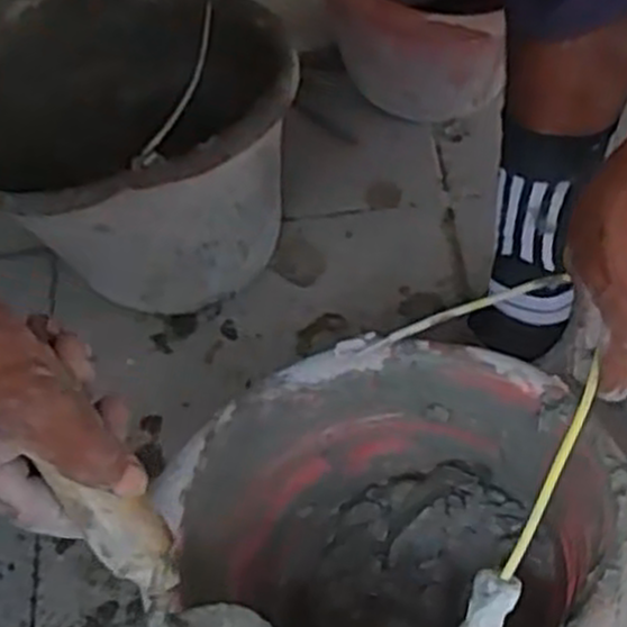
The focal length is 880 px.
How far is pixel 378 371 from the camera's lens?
610 mm

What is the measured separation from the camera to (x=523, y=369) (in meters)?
0.576

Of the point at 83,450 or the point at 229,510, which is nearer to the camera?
the point at 83,450

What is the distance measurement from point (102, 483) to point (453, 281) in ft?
1.737

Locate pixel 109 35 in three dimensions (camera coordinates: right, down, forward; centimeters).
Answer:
(-16.9, -23.4, 85.0)

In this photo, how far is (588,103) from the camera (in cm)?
61.0

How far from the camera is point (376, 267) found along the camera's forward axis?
2.886 ft

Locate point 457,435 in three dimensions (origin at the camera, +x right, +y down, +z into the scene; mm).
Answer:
(105, 88, 627)

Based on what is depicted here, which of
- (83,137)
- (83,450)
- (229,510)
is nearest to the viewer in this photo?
(83,450)

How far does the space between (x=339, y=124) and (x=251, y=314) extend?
25.8 centimetres

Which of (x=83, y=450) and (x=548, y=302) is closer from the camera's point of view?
(x=83, y=450)

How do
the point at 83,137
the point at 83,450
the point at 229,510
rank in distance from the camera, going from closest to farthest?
the point at 83,450 < the point at 229,510 < the point at 83,137

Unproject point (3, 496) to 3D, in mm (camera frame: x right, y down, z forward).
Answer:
(-134, 82, 405)

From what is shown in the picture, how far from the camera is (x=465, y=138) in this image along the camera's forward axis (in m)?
0.956

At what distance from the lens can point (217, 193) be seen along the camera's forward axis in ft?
2.547

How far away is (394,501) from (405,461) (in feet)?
0.105

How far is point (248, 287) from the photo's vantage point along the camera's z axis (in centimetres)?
88.0

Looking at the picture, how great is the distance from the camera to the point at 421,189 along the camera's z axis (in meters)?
0.929

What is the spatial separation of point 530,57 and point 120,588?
20.30 inches

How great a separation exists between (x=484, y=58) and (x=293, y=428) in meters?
0.433

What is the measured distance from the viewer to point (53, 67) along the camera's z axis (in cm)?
84.7

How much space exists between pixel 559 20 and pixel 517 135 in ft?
0.344
